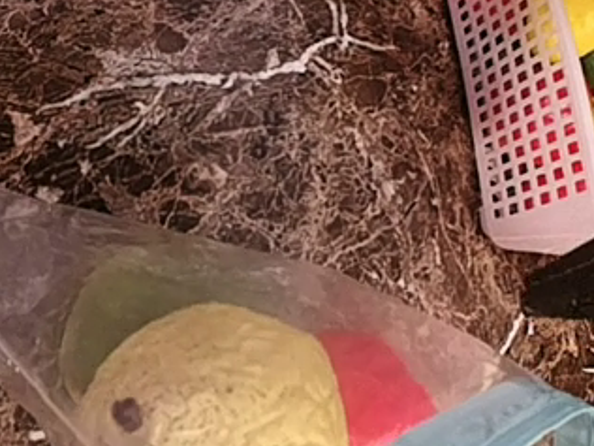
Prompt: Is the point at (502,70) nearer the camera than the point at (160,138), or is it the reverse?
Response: the point at (160,138)

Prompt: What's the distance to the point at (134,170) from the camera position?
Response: about 26.3 cm

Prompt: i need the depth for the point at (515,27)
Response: about 36.3 cm

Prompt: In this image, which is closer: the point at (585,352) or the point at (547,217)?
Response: the point at (547,217)

